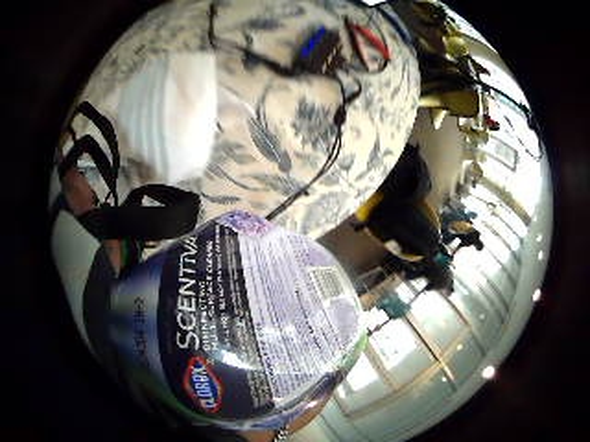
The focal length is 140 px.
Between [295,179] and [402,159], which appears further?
[402,159]

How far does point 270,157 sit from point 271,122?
0.05 meters

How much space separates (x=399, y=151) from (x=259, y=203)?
320 millimetres

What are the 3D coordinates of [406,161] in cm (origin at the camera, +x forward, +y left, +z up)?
(63.8, -61.1, 29.7)

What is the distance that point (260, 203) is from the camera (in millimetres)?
214

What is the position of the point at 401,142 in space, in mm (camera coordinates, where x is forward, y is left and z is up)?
(246, -228, 159)

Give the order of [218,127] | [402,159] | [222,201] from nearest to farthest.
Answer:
[218,127]
[222,201]
[402,159]

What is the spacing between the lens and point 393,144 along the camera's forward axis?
0.24 m

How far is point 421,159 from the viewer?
0.58 metres

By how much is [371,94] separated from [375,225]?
0.77 meters

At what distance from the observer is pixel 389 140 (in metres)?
0.23

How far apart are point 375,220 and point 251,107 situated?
0.85 m

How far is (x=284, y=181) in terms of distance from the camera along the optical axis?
8.21 inches

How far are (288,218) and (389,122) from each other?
0.908 feet

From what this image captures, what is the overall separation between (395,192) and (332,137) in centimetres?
70.3

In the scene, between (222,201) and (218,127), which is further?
(222,201)

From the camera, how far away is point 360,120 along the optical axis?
0.635ft

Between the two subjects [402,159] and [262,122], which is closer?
[262,122]

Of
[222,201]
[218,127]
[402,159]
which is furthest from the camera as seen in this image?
[402,159]

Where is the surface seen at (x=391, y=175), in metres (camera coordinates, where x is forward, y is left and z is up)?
(0.705, -0.539, 0.218)

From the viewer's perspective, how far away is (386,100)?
18.4 centimetres

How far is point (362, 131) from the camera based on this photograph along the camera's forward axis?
0.21m

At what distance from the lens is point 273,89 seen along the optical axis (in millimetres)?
133
